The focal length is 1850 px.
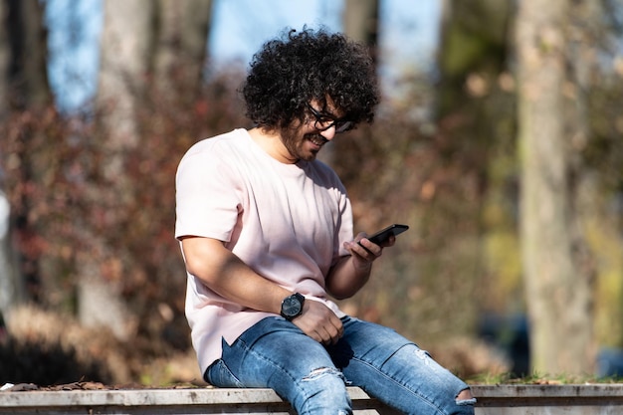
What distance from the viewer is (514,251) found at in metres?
51.9

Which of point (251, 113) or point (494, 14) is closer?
point (251, 113)

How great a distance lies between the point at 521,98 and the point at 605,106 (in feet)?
11.1

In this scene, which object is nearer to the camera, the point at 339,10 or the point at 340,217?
the point at 340,217

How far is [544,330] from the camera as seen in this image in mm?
17531

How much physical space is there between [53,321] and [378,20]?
804 centimetres

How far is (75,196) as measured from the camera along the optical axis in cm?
1518

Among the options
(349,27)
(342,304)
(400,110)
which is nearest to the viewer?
(342,304)

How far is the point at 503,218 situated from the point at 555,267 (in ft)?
89.1

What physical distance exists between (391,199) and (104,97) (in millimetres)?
2751

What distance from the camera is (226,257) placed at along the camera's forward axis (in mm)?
6133

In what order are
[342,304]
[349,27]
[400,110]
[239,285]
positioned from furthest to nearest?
[349,27]
[400,110]
[342,304]
[239,285]

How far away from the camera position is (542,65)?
17519mm

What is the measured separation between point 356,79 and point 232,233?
708 mm

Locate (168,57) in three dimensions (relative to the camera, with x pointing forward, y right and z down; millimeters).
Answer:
(17855, -1377, -1449)

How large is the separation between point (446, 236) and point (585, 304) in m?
2.16

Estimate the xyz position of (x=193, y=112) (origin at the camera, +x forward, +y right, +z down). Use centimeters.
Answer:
(1569, -100, -80)

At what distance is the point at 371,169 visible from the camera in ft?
54.2

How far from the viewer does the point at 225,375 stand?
6.25m

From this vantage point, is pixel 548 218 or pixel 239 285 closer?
pixel 239 285

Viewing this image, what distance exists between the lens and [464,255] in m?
20.0

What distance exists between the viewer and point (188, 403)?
5.82m

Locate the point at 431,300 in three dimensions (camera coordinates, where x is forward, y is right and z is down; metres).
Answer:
(19.18, 1.24, 0.96)
